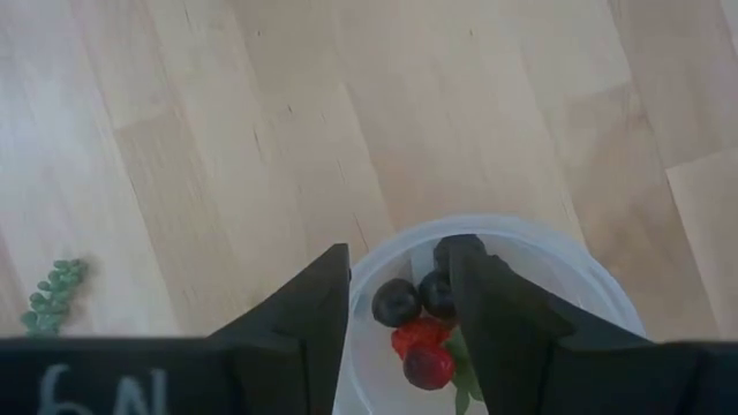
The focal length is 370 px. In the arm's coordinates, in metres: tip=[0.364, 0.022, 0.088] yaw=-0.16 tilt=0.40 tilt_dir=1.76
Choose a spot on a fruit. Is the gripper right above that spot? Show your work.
Fruit: pixel (396, 301)
Going straight down, the gripper lands at: (414, 242)
Gap right in the image ~ -0.008 m
Gap up in the image ~ -0.026 m
Image right, in the arm's axes = (cos(yaw), sin(yaw)) = (cos(-0.16), sin(-0.16)) = (0.987, -0.159)
Image up, in the arm's axes = (-sin(yaw), cos(yaw)) = (0.159, 0.987)
Move = gap right * image right + gap up * image up = -0.008 * (0.987, -0.159) + (-0.026) * (0.159, 0.987) = (-0.012, -0.024) m
Goal = tip + move = (0.364, 0.022) + (-0.012, -0.024) = (0.352, -0.002) m
Distance to move = sqrt((-0.012)**2 + (-0.024)**2) = 0.027 m
Lined up (within 0.02 m)? 0.027 >= 0.02, so no
